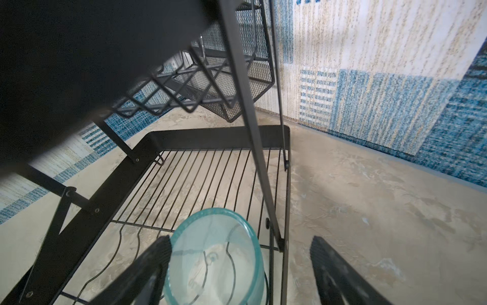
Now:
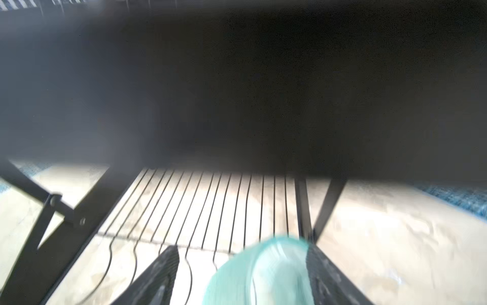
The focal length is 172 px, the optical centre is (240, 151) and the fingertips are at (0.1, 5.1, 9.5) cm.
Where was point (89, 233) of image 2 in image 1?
[105, 221]
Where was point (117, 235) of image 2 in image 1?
[126, 221]
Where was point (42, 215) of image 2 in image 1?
[61, 205]
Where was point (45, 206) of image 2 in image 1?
[62, 197]
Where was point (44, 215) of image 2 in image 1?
[62, 204]
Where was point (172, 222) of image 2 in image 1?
[171, 207]
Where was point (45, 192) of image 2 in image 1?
[62, 186]
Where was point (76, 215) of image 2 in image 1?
[91, 204]
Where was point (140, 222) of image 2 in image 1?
[145, 209]
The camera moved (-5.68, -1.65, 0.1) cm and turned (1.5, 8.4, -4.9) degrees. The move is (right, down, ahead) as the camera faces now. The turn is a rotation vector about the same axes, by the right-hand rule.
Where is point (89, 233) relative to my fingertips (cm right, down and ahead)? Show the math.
Match in image 1: (105, 221)
Lens distortion: small
With the camera's turn undone = (105, 221) rotated by (-1.5, -8.4, 4.9) degrees = (50, 222)
Parallax in x = 50 - 89 = -39 px
Pixels from centre = 50 - 240 = -190 px
Depth = (focal length * move right - pixels from centre * move ahead) / parallax = (172 * (-5.68) - (-190) * 0.1) / (-39) = (-976.96 - (-19)) / (-39) = -957.96 / (-39) = 24.6 cm
Right of the camera ≈ -21.8 cm
Down from the camera ≈ 11.1 cm
From the fingertips = (right, down, depth) - fingertips = (-21.8, 11.1, 24.6) - (0.1, 5.1, 9.5) = (-21.9, 6.0, 15.1) cm
Would closing now pinch that exact spot? no
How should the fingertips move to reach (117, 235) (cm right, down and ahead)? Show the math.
Match in image 1: (126, 221)
Lens distortion: small
With the camera's turn undone = (126, 221) rotated by (-1.5, -8.4, 4.9) degrees = (77, 223)
Parallax in x = 77 - 117 = -40 px
Pixels from centre = 77 - 240 = -163 px
Depth = (focal length * move right - pixels from centre * move ahead) / parallax = (172 * (-5.68) - (-163) * 0.1) / (-40) = (-976.96 - (-16.3)) / (-40) = -960.66 / (-40) = 24.0 cm
Right of the camera ≈ -17.3 cm
Down from the camera ≈ 11.0 cm
From the fingertips = (right, down, depth) - fingertips = (-17.3, 11.0, 24.0) - (0.1, 5.1, 9.5) = (-17.4, 5.9, 14.5) cm
Would closing now pinch that exact spot? no
